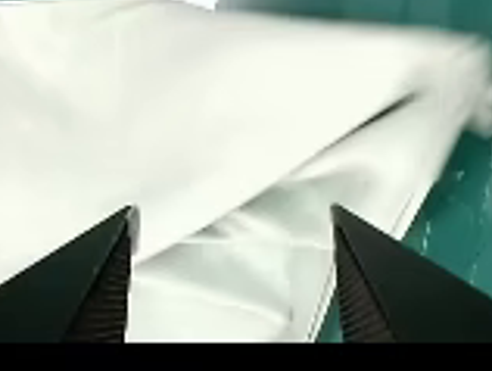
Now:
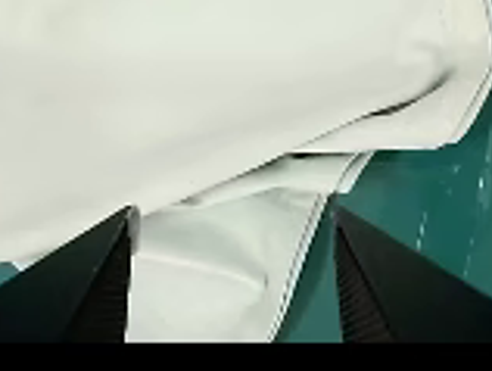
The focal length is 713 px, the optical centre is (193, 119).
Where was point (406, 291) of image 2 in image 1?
on the gripper
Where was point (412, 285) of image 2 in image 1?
on the gripper
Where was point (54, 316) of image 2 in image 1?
on the gripper
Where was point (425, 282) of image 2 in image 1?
on the gripper
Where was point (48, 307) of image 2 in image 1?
on the gripper
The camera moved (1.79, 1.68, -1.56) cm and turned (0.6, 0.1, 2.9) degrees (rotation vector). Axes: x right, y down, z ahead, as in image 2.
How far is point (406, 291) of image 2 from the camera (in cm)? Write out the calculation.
Same point in image 1: it moves with the camera, so can't triangulate
Depth by eye ≈ 11.9 cm
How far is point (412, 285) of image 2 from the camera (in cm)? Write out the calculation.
Same point in image 1: it moves with the camera, so can't triangulate
Depth by eye ≈ 12.0 cm
